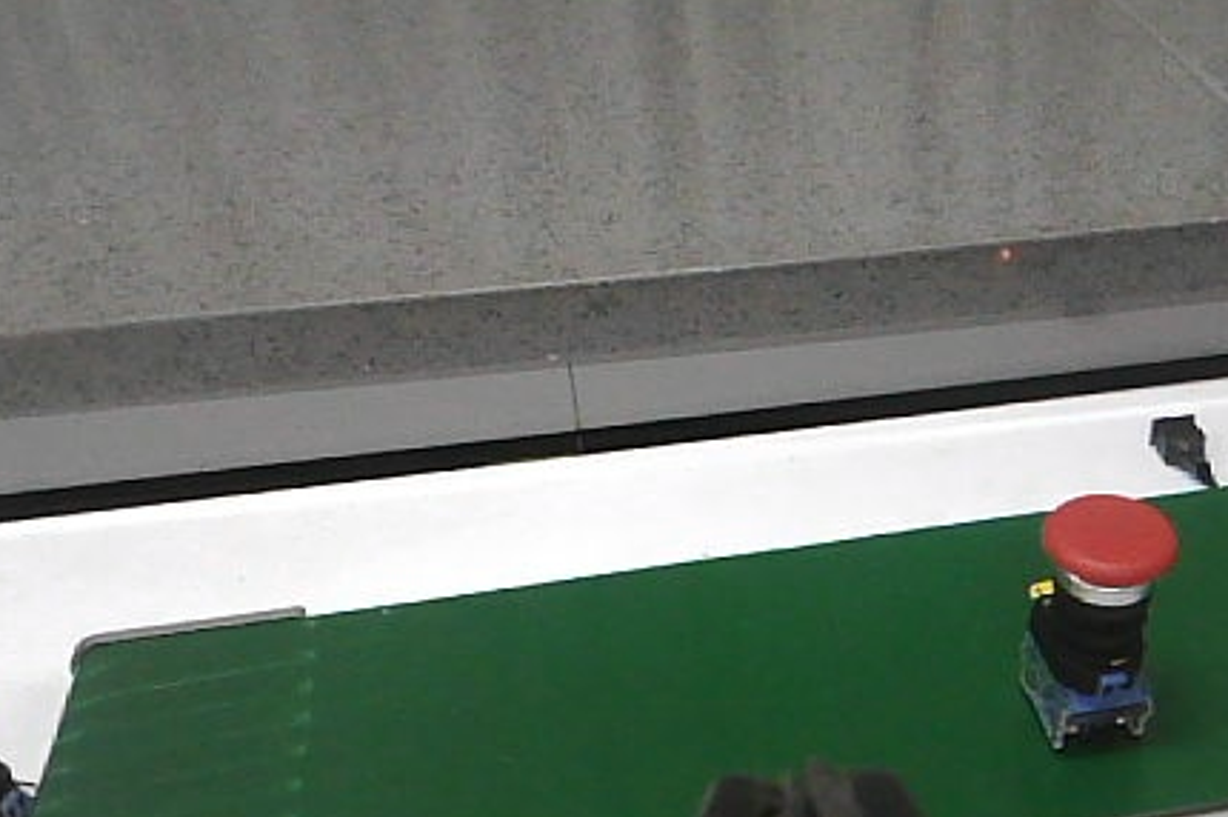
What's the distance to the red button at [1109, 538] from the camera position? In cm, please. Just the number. 40.2
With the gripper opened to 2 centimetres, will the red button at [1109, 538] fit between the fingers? No.
